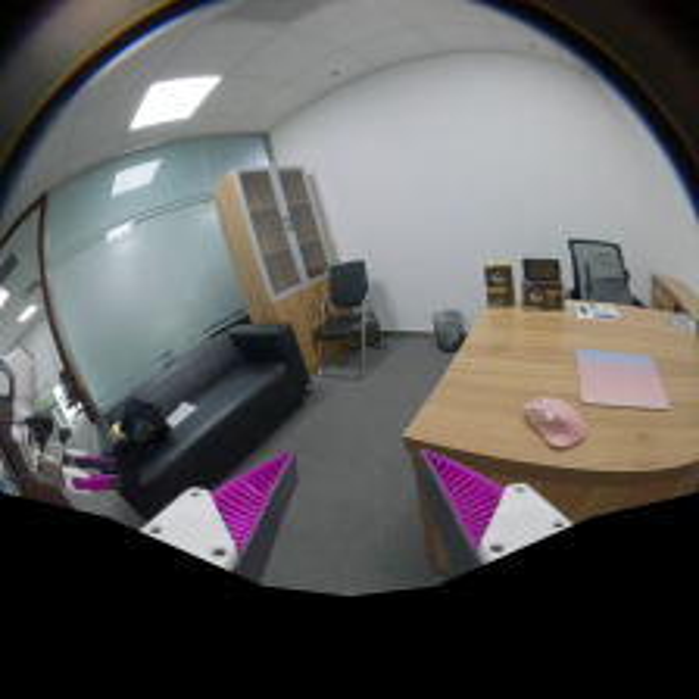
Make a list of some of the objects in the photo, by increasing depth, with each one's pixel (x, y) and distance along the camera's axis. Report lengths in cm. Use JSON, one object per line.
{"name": "pink computer mouse", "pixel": [560, 422], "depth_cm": 30.3}
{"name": "brown box", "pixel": [535, 269], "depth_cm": 68.4}
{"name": "brown box", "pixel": [535, 294], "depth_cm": 70.4}
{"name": "brown box", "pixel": [497, 276], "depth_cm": 77.0}
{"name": "black bag", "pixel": [141, 425], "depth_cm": 109.0}
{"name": "white paper", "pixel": [182, 410], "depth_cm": 149.7}
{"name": "black leather sofa", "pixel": [241, 385], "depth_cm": 162.7}
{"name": "wooden cabinet", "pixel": [269, 219], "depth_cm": 194.5}
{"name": "gray trash can", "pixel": [447, 322], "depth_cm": 197.0}
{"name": "black bag", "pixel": [376, 335], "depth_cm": 250.3}
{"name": "black chair", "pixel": [347, 310], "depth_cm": 257.6}

